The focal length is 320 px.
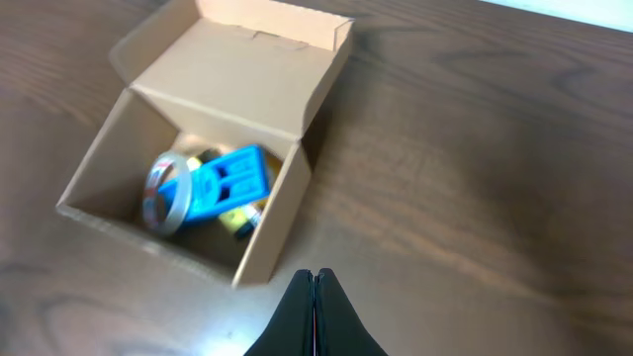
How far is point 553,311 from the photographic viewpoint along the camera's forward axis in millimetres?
307

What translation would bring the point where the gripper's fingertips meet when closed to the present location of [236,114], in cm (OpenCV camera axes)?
(-7.1, -9.3, 20.4)

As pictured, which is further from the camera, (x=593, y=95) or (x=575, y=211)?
(x=593, y=95)

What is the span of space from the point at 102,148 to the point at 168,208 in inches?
3.45

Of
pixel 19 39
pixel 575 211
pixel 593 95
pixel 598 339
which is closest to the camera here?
pixel 598 339

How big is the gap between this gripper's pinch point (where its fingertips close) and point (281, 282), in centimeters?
26.4

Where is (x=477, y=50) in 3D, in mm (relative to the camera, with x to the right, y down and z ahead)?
(204, -157, 397)

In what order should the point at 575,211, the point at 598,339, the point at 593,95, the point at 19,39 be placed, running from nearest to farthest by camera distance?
the point at 598,339, the point at 575,211, the point at 593,95, the point at 19,39

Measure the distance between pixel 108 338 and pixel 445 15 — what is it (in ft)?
1.841

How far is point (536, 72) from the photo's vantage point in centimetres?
38.0

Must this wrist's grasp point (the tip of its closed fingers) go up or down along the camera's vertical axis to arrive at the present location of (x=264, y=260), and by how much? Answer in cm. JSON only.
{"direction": "down", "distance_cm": 4.5}

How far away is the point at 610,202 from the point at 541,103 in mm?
126

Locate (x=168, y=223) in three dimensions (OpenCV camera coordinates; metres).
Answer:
(-0.147, 0.048, 0.324)

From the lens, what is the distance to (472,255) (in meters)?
0.330

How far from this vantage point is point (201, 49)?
13.41 inches

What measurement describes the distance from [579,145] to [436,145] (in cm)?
15.2

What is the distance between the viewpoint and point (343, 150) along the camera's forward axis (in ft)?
1.248

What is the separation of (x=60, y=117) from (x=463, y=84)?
537mm

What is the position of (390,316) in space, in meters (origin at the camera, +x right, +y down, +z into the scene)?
(0.077, 0.142, 0.323)

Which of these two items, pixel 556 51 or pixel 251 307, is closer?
pixel 251 307

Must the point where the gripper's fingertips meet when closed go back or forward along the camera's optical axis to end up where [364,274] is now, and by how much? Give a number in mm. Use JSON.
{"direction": "forward", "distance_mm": 243}

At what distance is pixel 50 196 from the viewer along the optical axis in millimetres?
408

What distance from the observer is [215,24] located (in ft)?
1.194

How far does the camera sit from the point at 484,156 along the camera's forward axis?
14.12 inches

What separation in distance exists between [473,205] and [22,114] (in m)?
0.607

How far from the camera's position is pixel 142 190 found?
0.383m
